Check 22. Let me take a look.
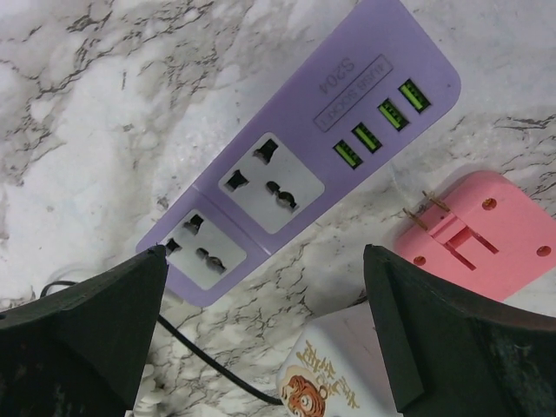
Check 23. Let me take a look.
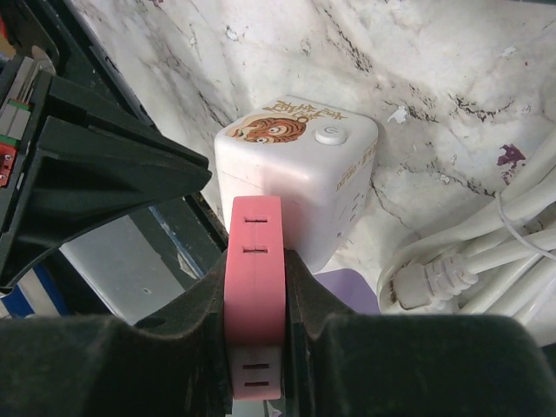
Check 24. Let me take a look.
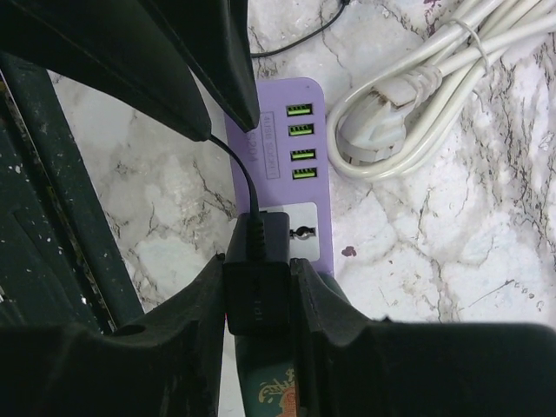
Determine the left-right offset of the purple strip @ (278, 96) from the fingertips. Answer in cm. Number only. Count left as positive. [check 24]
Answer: -0.5
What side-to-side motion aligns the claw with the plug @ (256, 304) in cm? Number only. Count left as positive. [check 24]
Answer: 0.4
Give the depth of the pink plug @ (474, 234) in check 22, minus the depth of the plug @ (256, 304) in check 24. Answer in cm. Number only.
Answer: 2.3
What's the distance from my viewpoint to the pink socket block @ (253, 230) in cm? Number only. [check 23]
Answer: 10.9
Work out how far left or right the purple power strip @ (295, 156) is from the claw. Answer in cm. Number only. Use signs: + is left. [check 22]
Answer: -1.2
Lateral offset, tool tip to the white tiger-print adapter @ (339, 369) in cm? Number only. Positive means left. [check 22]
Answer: -3.1
